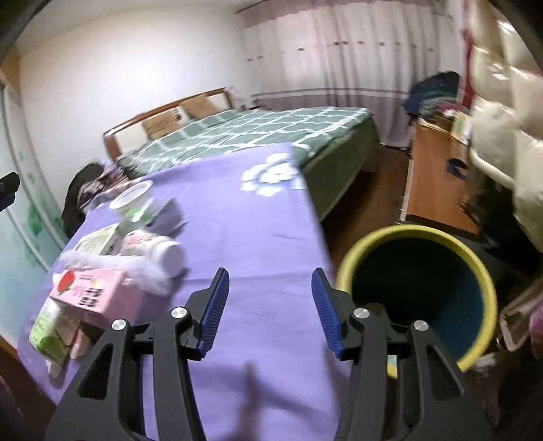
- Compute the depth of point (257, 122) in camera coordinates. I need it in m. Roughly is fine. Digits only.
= 1.8
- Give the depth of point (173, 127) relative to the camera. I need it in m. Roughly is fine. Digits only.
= 2.1
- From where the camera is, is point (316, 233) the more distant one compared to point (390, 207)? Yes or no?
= No
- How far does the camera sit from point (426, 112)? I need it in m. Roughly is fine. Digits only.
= 1.3
